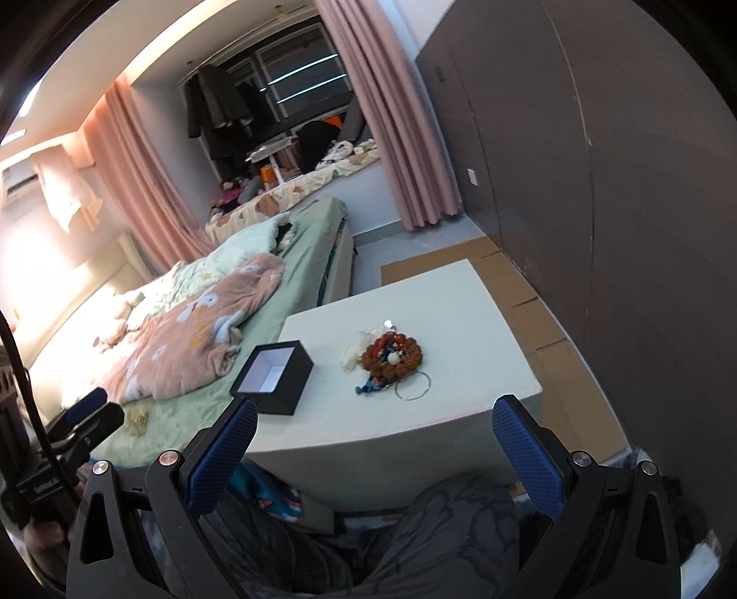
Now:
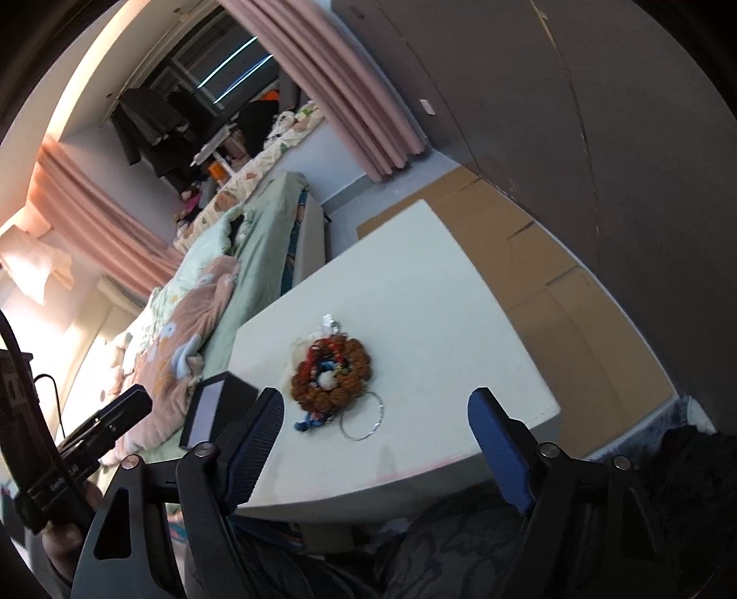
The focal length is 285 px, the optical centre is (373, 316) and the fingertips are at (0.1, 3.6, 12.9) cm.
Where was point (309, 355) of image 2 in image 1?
[378, 341]
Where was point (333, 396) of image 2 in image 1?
[397, 368]
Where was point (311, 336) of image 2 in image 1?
[374, 331]
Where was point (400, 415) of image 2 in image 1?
[443, 387]
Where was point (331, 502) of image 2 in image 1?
[379, 441]
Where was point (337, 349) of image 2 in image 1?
[400, 341]
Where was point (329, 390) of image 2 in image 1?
[394, 365]
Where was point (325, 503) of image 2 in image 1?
[374, 445]
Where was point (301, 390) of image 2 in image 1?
[372, 361]
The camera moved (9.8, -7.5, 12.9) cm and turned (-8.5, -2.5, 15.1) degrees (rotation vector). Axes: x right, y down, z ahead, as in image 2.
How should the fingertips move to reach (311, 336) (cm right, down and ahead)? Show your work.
In image 1: (374, 331)
Lens distortion: small
With the camera's turn undone = (374, 331) rotated by (8.5, 2.5, -15.1) degrees = (385, 287)
Shift in x = 385 - 311 = 74 px
Pixels from centre = 385 - 373 = 12 px
Depth = (focal length × move right - pixels from centre × move ahead) / shift = (285 × 9.8 - 12 × 12.9) / 74 = (2793 - 154.8) / 74 = 2638.2 / 74 = 35.7 cm
Right of the camera = (x - centre x) × depth / focal length = (311 - 373) × 35.7 / 285 = -7.8 cm
Down from the camera = (y - centre y) × depth / focal length = (336 - 316) × 35.7 / 285 = 2.5 cm
Offset = (right, down, depth) - fingertips = (-7.8, 2.5, 35.7) - (0.1, 3.6, 12.9) = (-7.9, -1.1, 22.8) cm
Would the fingertips close on that exact spot? no
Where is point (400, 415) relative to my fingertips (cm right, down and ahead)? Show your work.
In image 1: (443, 387)
Lens distortion: small
With the camera's turn undone = (443, 387) rotated by (8.5, 2.5, -15.1) degrees = (465, 323)
Shift in y = 323 - 415 = -92 px
Pixels from centre = 323 - 316 = 7 px
Depth = (focal length × move down - pixels from centre × move ahead) / shift = (285 × (-7.5) - 7 × 12.9) / (-92) = (-2137.5 - 90.3) / (-92) = -2227.8 / (-92) = 24.2 cm
Right of the camera ≈ 2.4 cm
Down from the camera ≈ 8.8 cm
Offset = (right, down, depth) - fingertips = (2.4, 8.8, 24.2) - (0.1, 3.6, 12.9) = (2.3, 5.2, 11.3) cm
Would the fingertips close on that exact spot? no
